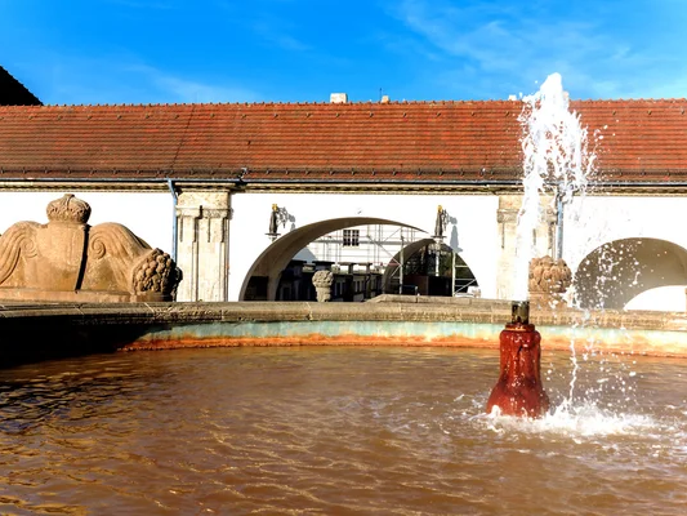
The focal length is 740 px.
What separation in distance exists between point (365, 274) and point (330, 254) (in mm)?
3236

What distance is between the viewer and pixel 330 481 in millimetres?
3972

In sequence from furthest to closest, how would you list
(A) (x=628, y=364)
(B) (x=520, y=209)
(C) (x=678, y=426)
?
(B) (x=520, y=209), (A) (x=628, y=364), (C) (x=678, y=426)

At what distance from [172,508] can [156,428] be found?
1.58 metres

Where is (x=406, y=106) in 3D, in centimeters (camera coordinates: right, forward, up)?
(193, 2265, 463)

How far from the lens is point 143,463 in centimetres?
422

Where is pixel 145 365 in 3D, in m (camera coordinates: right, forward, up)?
(-2.09, 7.82, -1.13)

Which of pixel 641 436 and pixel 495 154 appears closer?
pixel 641 436

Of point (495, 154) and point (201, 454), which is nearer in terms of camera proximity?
point (201, 454)

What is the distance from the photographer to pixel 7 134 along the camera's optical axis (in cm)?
2327

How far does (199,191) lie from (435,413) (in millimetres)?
16549

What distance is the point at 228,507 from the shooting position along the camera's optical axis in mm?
3565

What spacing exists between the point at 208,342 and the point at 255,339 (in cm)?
63

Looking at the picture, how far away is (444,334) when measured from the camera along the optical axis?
10.1 metres

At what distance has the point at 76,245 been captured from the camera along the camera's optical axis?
375 inches

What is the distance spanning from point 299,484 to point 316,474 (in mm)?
210

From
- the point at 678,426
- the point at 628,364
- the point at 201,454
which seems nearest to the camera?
the point at 201,454

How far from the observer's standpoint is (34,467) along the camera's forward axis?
13.4ft

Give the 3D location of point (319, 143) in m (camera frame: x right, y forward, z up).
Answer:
(-0.71, 21.58, 3.32)

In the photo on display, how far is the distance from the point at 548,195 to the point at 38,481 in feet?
57.3

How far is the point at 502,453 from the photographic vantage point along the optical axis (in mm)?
4572

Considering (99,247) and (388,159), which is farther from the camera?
(388,159)

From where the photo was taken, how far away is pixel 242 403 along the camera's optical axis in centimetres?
596
